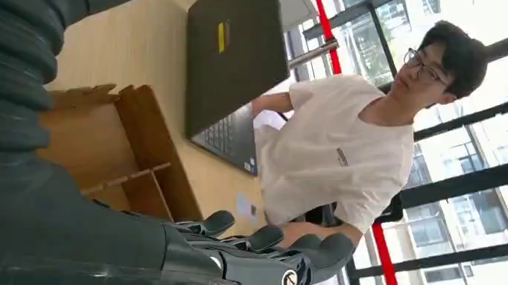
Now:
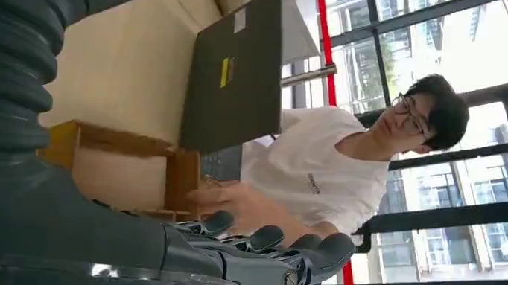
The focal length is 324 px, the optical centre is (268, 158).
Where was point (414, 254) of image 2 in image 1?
[446, 228]
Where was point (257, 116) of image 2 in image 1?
[264, 70]
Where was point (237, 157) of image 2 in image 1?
[249, 133]
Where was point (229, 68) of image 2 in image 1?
[226, 32]
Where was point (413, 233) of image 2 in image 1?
[441, 206]
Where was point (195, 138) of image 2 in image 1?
[201, 110]
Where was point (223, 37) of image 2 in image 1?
[214, 4]
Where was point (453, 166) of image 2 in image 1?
[471, 132]
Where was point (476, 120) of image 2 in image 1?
[490, 80]
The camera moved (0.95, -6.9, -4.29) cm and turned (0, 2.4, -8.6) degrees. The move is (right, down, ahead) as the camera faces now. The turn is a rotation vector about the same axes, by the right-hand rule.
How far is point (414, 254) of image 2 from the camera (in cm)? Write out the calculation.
In image 1: (446, 228)
Lens distortion: small
Corrected for the turn = (446, 228) rotated by (0, -2.4, 8.6) degrees = (417, 251)
Parallax in x = 417 − 414 = 3 px, too small to triangulate
Depth by eye ≈ 283.3 cm
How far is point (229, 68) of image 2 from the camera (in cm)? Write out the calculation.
In image 1: (226, 32)
Lens distortion: small
Corrected for the turn = (226, 32) rotated by (0, -2.4, 8.6) degrees = (232, 25)
Parallax in y = 25 − 68 = -43 px
Pixels from centre = 25 − 158 = -133 px
Depth = (focal length × move down − pixels from centre × move ahead) ÷ parallax = (324 × (-6.9) − (-133) × (-4.29)) ÷ (-43) = (-2235.6 − 570.57) ÷ (-43) = -2806.17 ÷ (-43) = 65.3 cm
